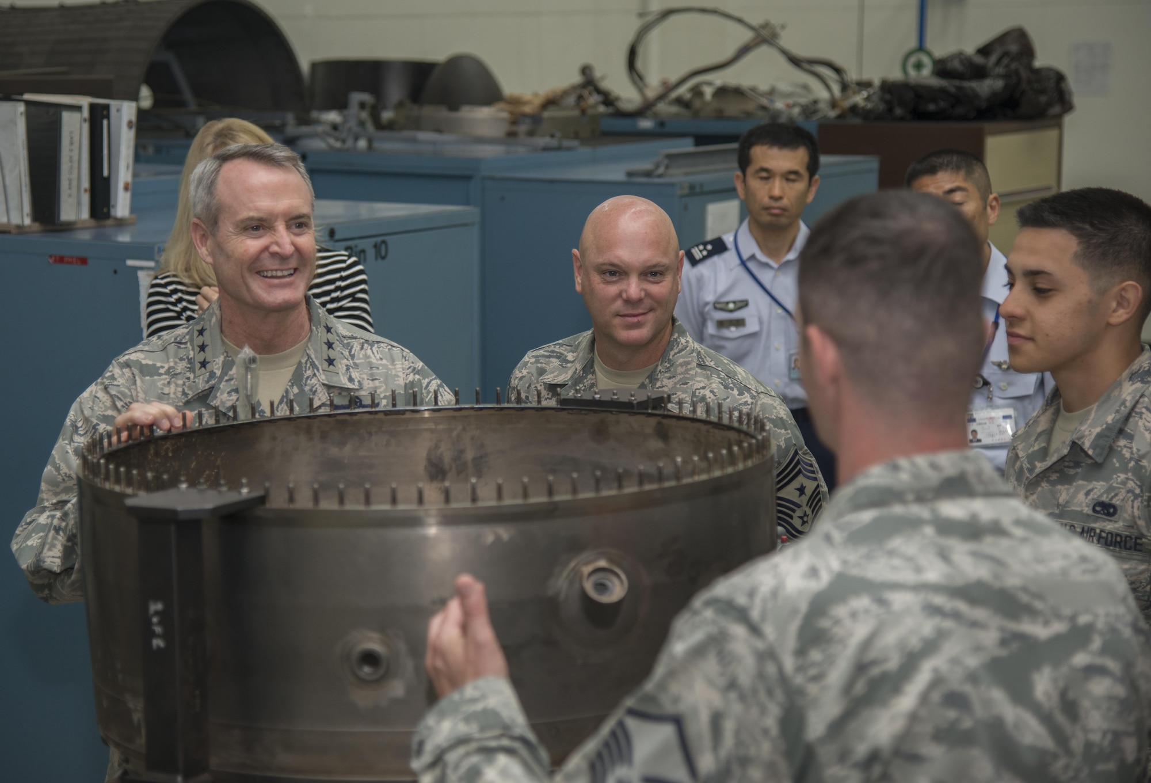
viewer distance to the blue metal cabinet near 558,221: 414 centimeters
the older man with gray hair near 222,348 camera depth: 270 centimeters
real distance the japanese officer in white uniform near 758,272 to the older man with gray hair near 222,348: 152 centimeters
